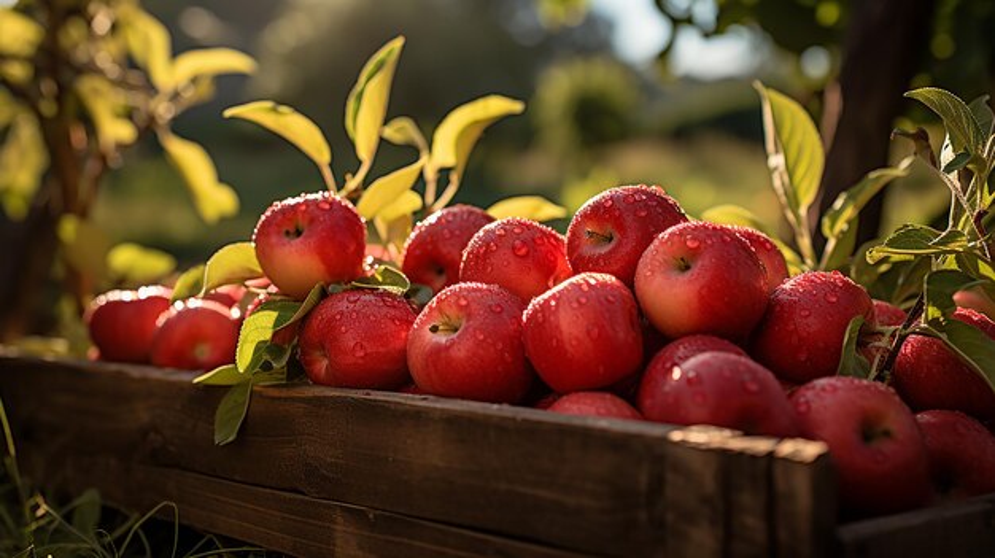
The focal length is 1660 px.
Of the apple leaf at column 792, row 150 and the red apple at column 722, row 396, the one with the larger depth is the apple leaf.
The real-world length of the dark red apple at column 867, row 442 comes to approximately 7.6 centimetres.
The physical length of the yellow-green leaf at column 371, row 99 comes to roughly 8.2 centimetres.
